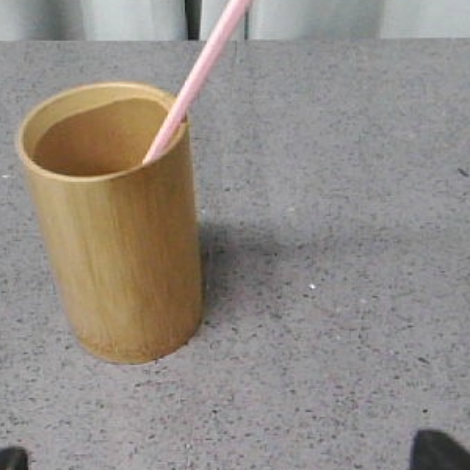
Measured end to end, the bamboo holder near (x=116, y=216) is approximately 0.148 m.
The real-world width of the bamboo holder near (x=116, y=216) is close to 0.074 m.
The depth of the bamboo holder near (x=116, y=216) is 0.347 m.
